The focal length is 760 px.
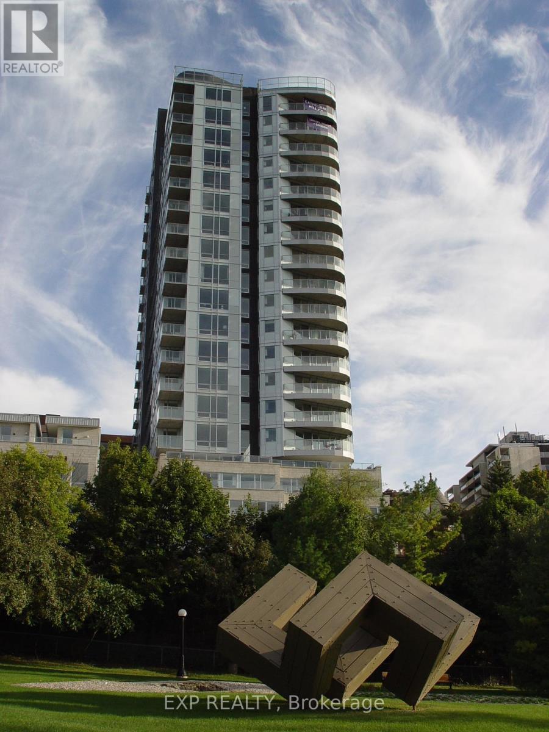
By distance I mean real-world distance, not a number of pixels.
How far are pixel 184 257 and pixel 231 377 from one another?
45.1ft

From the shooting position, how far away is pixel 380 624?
18359 millimetres

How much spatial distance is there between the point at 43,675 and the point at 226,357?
45.6 m

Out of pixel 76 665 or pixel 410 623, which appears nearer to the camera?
pixel 410 623

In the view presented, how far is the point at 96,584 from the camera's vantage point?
39438mm

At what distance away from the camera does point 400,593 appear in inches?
710

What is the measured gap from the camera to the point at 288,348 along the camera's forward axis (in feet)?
246

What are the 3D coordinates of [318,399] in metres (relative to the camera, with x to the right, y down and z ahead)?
(4.21, 3.21, 73.12)

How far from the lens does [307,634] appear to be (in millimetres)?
16641

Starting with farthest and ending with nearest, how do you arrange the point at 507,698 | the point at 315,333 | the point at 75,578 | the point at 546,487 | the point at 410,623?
the point at 315,333 → the point at 546,487 → the point at 75,578 → the point at 507,698 → the point at 410,623

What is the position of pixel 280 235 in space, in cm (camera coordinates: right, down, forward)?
(67, -1365, 7931)

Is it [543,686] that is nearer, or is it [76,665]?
[543,686]

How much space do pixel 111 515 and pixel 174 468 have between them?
4.86 metres

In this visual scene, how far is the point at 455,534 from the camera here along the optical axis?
146ft

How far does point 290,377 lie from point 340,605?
56765mm

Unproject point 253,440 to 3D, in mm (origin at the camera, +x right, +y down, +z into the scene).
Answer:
(-2031, 7212, 73062)

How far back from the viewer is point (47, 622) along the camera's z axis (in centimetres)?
4191

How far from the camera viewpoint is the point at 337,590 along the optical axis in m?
17.9

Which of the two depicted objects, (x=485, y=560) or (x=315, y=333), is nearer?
(x=485, y=560)

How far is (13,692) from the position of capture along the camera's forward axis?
67.9 ft

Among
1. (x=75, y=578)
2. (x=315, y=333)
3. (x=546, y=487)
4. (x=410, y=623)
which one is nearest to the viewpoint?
(x=410, y=623)

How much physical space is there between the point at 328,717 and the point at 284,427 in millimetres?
55571

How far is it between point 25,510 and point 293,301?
45.6 metres
